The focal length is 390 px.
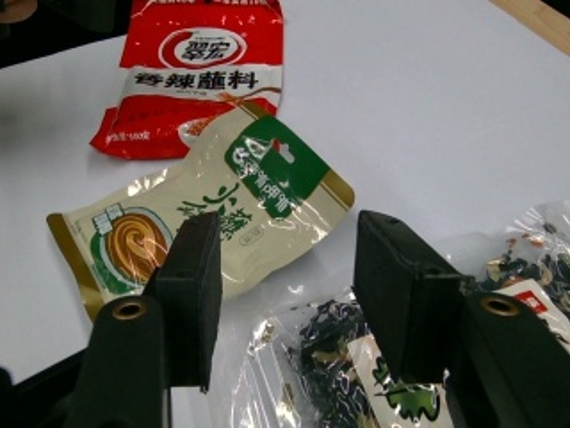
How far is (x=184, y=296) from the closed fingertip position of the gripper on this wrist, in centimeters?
4.7

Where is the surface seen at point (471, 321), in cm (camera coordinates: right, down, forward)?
(3.1, 1.8, 6.7)

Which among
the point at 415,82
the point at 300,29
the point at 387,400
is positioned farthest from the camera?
the point at 300,29

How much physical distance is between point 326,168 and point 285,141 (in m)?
0.039

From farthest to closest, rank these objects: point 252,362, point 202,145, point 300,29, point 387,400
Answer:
point 300,29 → point 202,145 → point 252,362 → point 387,400

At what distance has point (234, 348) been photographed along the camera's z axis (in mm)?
225

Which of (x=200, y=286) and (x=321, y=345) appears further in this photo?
(x=321, y=345)

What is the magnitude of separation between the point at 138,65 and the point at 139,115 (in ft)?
0.310

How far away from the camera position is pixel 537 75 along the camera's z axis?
1.162 feet

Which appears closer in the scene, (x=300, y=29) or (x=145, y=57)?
(x=145, y=57)

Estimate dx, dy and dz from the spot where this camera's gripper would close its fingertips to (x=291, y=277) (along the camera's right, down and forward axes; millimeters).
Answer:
(3, 34, 136)

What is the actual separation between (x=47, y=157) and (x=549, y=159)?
39.3cm

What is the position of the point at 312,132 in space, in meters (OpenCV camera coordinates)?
(0.022, -0.066, 0.318)

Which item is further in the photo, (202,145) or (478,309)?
(202,145)

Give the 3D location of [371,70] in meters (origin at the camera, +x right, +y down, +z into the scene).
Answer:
(0.078, -0.132, 0.361)

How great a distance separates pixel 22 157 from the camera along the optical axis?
305 mm

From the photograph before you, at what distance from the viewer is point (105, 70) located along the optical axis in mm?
363

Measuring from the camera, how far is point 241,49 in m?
0.373

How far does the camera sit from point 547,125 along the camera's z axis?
321 millimetres

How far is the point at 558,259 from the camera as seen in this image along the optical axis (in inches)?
9.61

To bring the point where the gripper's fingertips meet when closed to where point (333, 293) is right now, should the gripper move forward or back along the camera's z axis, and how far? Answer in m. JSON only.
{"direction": "forward", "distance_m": 0.114}

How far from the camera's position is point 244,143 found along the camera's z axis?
0.895 ft

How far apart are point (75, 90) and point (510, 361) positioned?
1.293ft

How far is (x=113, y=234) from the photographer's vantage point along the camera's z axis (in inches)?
9.59

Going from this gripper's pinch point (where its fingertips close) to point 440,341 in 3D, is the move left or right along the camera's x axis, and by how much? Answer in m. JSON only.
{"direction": "right", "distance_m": 0.029}

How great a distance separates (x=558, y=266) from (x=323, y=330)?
147mm
